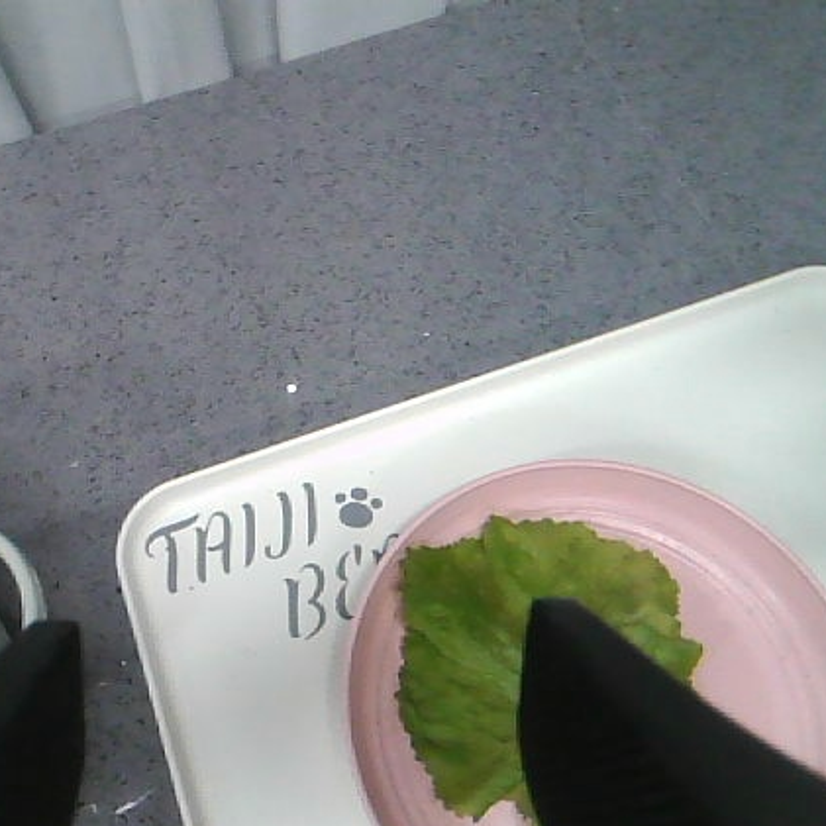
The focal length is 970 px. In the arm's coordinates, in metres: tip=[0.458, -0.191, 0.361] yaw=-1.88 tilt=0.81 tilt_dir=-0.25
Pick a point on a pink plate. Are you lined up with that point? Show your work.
Pink plate: pixel (783, 668)
Where the gripper would land if it went straight down: (325, 813)
Gap right in the picture ≈ 0.185 m
Gap up in the picture ≈ 0.056 m
Picture right, in the arm's axes = (cos(yaw), sin(yaw)) = (cos(-1.88), sin(-1.88)) = (-0.304, -0.953)
Picture up, in the arm's axes = (-sin(yaw), cos(yaw)) = (0.953, -0.304)
Move = gap right · picture right + gap up · picture up = 0.185 · (-0.304, -0.953) + 0.056 · (0.953, -0.304) = (-0.003, -0.193) m
Goal = tip + move = (0.458, -0.191) + (-0.003, -0.193) = (0.455, -0.384) m
Length of the move = √((-0.003)² + (-0.193)²) = 0.193 m
Lined up (within 0.02 m)? 0.193 ≥ 0.02, so no
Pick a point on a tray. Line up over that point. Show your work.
Tray: pixel (787, 393)
Where the gripper would land if it went straight down: (325, 813)
Gap right in the picture ≈ 0.211 m
Gap up in the picture ≈ 0.180 m
Picture right, in the arm's axes = (cos(yaw), sin(yaw)) = (cos(-1.88), sin(-1.88)) = (-0.304, -0.953)
Picture up, in the arm's axes = (-sin(yaw), cos(yaw)) = (0.953, -0.304)
Move = gap right · picture right + gap up · picture up = 0.211 · (-0.304, -0.953) + 0.180 · (0.953, -0.304) = (0.107, -0.256) m
Goal = tip + move = (0.458, -0.191) + (0.107, -0.256) = (0.565, -0.447) m
Length of the move = √(0.107² + (-0.256)²) = 0.277 m
Lined up already (within 0.02 m)? 0.277 ≥ 0.02, so no
